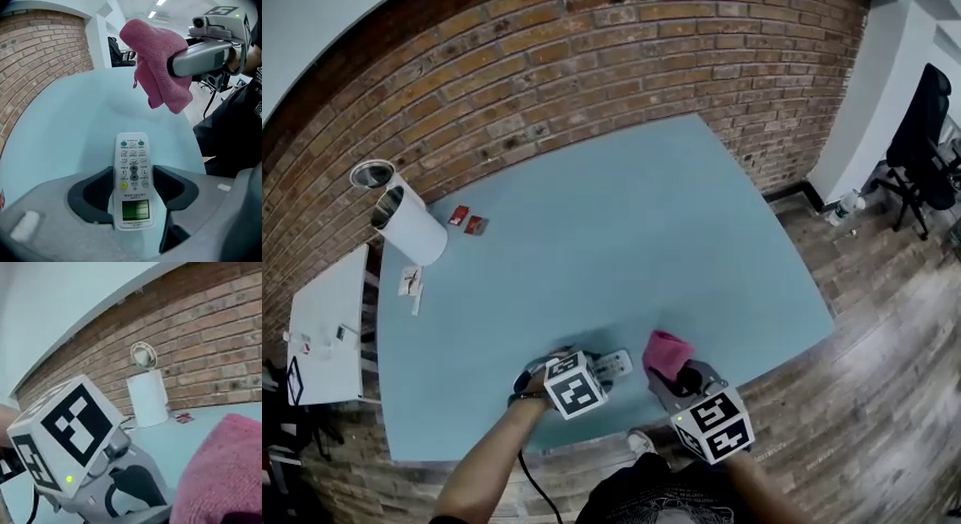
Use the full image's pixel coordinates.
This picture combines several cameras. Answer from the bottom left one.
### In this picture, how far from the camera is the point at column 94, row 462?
Looks like 16.5 centimetres.

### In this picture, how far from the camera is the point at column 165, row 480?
Looks like 32.2 centimetres.

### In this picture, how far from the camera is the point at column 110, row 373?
Looks like 129.1 centimetres.

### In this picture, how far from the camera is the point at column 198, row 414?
Looks like 71.1 centimetres.

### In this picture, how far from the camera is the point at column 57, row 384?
Looks like 199.6 centimetres.

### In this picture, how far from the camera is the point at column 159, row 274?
Looks like 80.5 centimetres.

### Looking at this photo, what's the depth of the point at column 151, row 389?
The depth is 75.7 centimetres.

